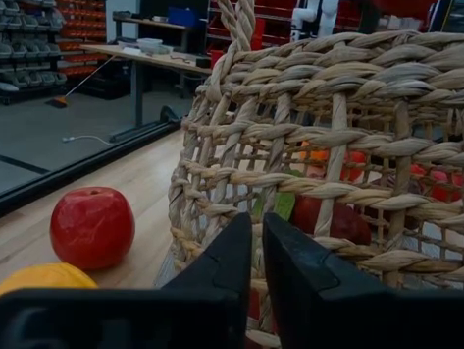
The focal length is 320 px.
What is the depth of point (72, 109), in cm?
331.4
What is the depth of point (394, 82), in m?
0.107
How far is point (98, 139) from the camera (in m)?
2.627
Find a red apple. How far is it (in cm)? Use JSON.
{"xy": [91, 225], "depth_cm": 29.6}
